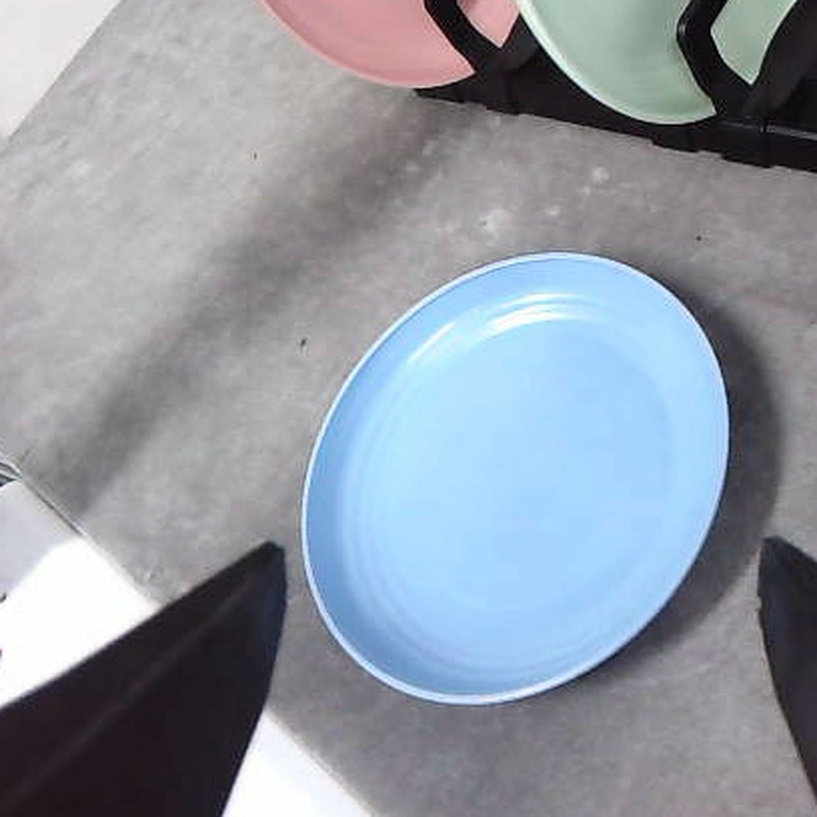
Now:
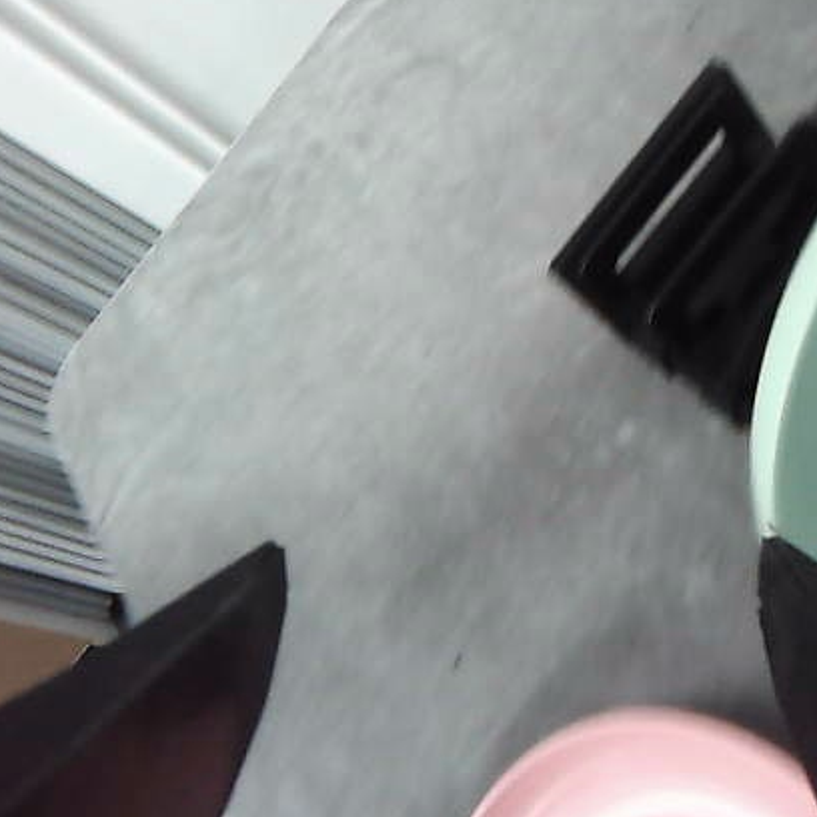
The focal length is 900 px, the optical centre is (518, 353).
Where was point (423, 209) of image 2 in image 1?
[242, 66]
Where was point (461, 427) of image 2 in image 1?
[290, 194]
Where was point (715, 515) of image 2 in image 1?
[501, 172]
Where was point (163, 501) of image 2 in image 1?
[6, 345]
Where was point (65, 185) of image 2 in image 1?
out of view
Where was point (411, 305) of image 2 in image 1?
[237, 130]
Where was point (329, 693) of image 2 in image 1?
[187, 410]
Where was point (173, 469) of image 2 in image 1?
[14, 319]
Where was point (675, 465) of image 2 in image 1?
[467, 154]
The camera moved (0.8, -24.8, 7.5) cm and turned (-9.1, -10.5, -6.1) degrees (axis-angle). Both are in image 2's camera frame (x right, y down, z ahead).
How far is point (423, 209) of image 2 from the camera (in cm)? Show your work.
In image 1: (242, 66)
Lens distortion: small
Without the rotation = (242, 66) rotated by (9.1, 10.5, 6.1) degrees = (443, -108)
Parallax in y = -108 - 209 = -317 px
Pixels from centre = -108 - 353 = -461 px
Depth = (focal length * move down - pixels from centre * move ahead) / parallax = (900 * (-24.8) - (-461) * 7.5) / (-317) = (-22320 - (-3457.5)) / (-317) = -18862.5 / (-317) = 59.5 cm
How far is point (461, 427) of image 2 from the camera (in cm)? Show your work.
In image 1: (290, 194)
Lens distortion: small
Without the rotation = (290, 194) rotated by (9.1, 10.5, 6.1) degrees = (480, 32)
Parallax in y = 32 - 427 = -395 px
Pixels from centre = 32 - 353 = -321 px
Depth = (focal length * move down - pixels from centre * move ahead) / parallax = (900 * (-24.8) - (-321) * 7.5) / (-395) = (-22320 - (-2407.5)) / (-395) = -19912.5 / (-395) = 50.4 cm
